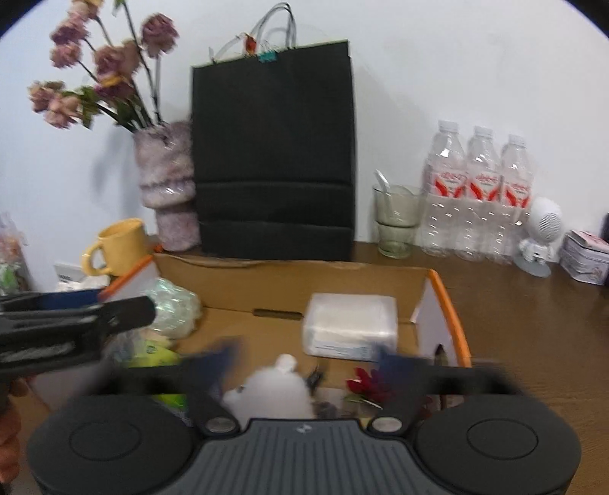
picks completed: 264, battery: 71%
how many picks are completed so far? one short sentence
264 picks are completed so far.

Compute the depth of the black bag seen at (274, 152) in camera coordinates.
0.367 meters.

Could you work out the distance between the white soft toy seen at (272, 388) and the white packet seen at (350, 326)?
0.098 meters.

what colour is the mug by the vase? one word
Yellow

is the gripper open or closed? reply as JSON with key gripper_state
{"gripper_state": "open"}

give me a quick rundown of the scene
An open cardboard box sits on a brown table, holding a clear-wrapped white pack, a white rounded item and some other bits. Behind it are a vase of dried-looking pink flowers, a mug, a tall paper bag, a glass, three clear bottles and a small white fan against a white wall. The gripper is in the foreground, with another dark mechanical part at the left.

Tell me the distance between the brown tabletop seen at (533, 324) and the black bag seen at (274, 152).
0.422 meters.

